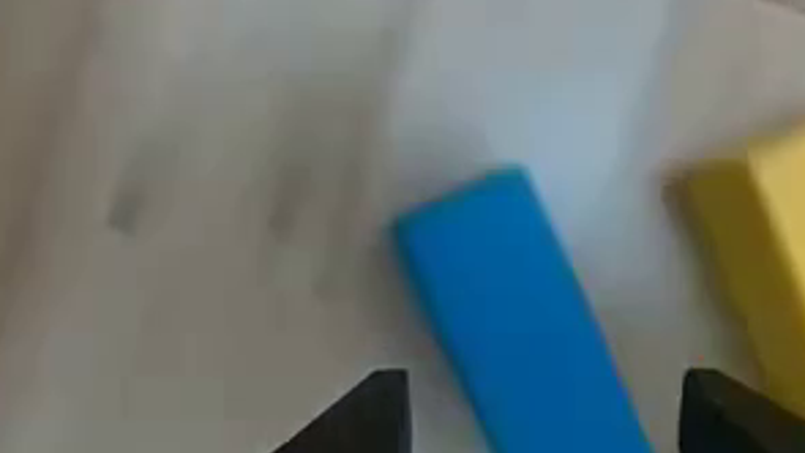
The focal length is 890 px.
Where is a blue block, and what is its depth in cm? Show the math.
Position in the image: (481, 252)
Edges: (481, 421), (610, 360)
Size in the image = sqrt((610 - 481)**2 + (421 - 360)**2) = 143 px
Actual size ~ 2.5 cm
Depth = focal length * actual size / size in the image = 890 * 2.5 / 143 = 15.6 cm
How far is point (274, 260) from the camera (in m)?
0.163
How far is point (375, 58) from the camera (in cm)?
16.4
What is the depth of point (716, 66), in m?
0.171
